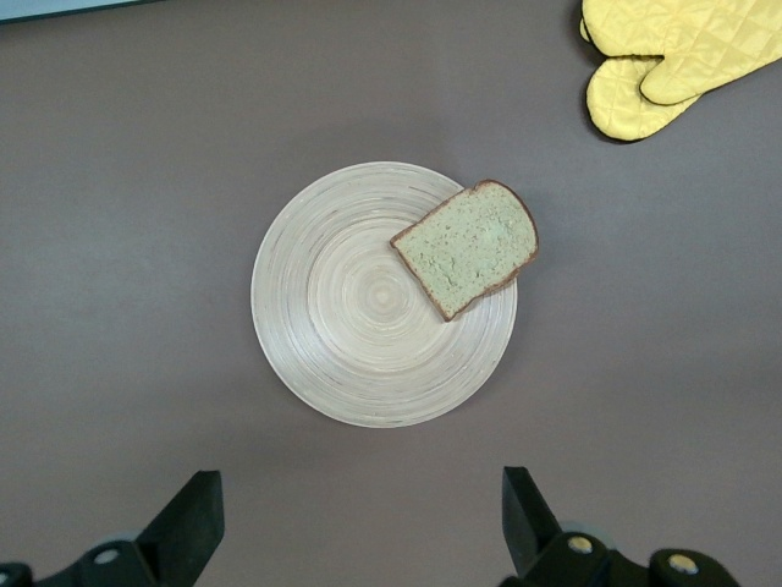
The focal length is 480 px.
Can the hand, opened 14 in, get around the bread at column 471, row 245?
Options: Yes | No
Yes

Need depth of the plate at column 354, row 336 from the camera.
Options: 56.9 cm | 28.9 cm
56.9 cm

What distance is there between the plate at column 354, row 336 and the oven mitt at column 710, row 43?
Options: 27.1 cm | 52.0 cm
52.0 cm

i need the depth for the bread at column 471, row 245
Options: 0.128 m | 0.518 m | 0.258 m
0.518 m

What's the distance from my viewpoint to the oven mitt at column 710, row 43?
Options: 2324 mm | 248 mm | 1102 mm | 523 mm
523 mm

